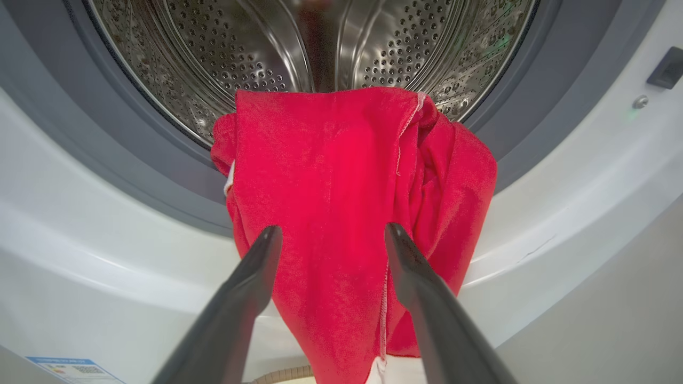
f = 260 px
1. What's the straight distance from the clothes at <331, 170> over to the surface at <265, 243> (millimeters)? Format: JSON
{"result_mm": 104}
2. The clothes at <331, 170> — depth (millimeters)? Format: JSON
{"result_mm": 189}
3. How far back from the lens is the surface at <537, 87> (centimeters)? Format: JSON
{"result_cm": 16.8}
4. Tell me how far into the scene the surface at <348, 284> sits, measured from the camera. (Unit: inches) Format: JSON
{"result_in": 7.4}
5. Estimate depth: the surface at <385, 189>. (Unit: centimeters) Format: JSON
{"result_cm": 17.5}
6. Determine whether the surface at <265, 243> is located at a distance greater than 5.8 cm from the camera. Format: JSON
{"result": true}
